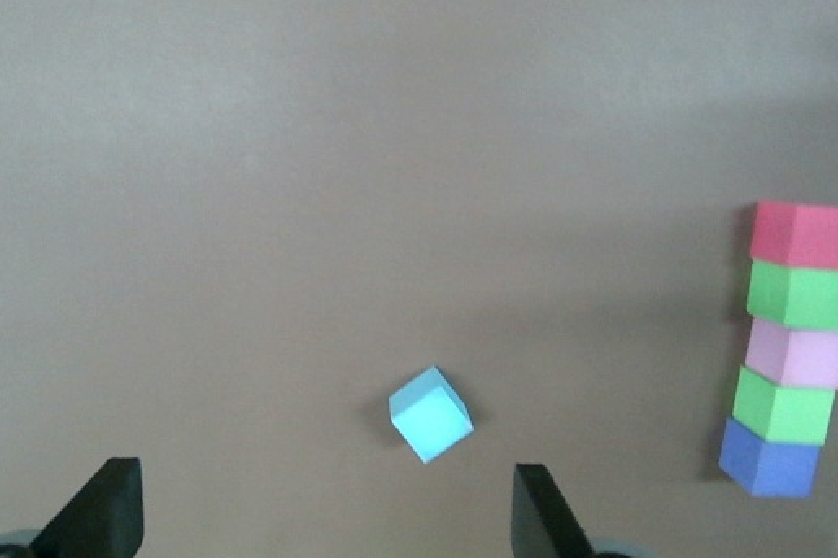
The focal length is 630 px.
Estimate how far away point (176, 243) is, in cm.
65.2
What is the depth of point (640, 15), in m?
0.62
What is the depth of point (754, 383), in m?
0.67
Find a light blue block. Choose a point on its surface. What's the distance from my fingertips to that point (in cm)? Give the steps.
Where the fingertips would meet: pixel (328, 495), depth ≈ 16.4 cm
Light blue block: pixel (428, 414), depth ≈ 61.9 cm
Forward = object depth - fingertip depth = 61.9 - 16.4 = 45.5 cm
Right of the fingertips ≈ 7.0 cm
Down from the fingertips ≈ 9.1 cm
Distance = √(forward² + right² + down²) = √(45.5² + 7.0² + 9.1²) = 46.9 cm
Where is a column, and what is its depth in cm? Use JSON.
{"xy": [798, 353], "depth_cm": 62.1}
